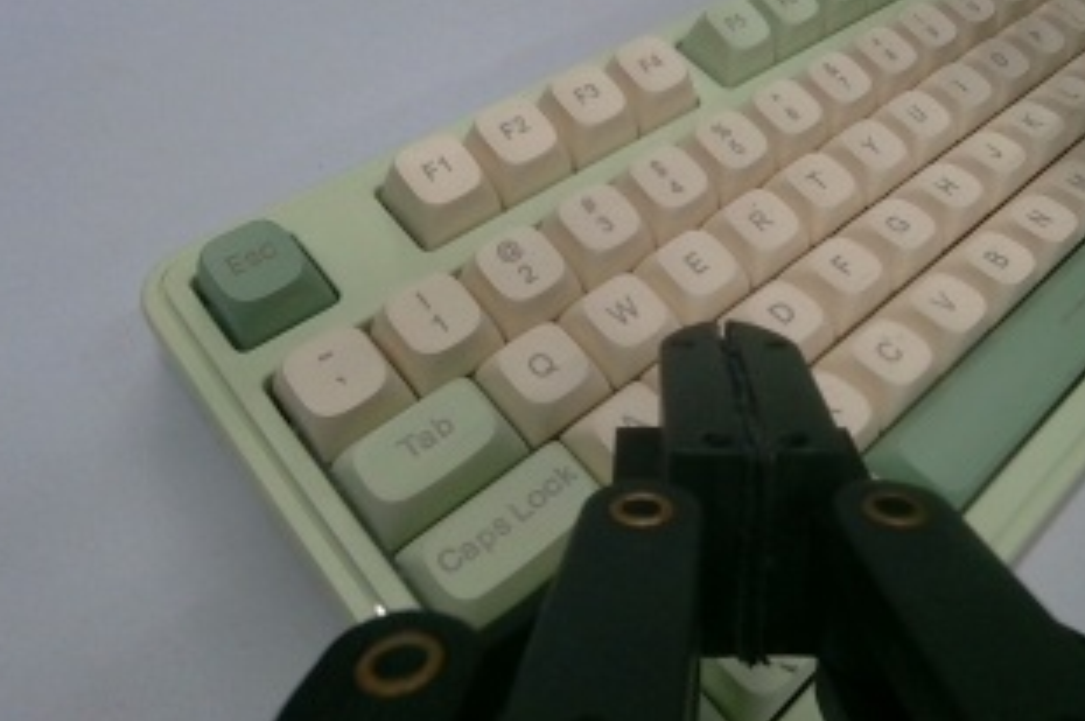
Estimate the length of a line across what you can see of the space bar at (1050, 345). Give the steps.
Actual size ~ 1.7 cm
Endpoints: (1017, 312), (1079, 373)
Size in the image = sqrt((1079 - 1017)**2 + (373 - 312)**2) = 87 px
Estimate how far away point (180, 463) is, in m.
0.150
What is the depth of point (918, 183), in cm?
17.1
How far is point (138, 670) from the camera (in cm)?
12.9
